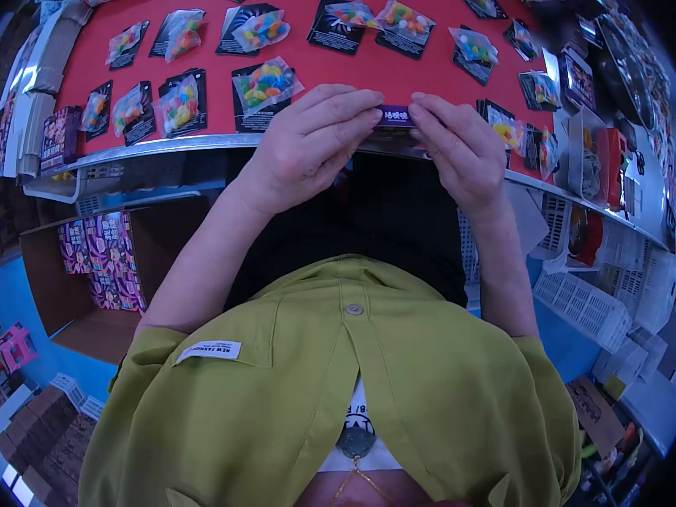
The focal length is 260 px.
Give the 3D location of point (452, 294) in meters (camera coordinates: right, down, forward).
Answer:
(0.175, 0.063, 0.367)

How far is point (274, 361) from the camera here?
15.6 cm

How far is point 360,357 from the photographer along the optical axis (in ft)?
0.532

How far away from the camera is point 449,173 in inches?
7.80

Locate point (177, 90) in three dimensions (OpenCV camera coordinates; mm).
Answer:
(-196, -204, 229)

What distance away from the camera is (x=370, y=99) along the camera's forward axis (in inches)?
6.55

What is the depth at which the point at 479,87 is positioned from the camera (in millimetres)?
255

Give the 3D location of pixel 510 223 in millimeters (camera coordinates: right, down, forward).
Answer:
(178, -31, 224)

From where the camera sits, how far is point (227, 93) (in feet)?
0.803

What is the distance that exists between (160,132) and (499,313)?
470 mm

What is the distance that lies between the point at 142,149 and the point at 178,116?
6.7 centimetres

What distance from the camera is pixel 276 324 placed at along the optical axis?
175 millimetres

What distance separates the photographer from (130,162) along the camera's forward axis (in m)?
0.544

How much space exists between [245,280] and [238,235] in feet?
0.323

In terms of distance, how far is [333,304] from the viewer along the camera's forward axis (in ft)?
0.648
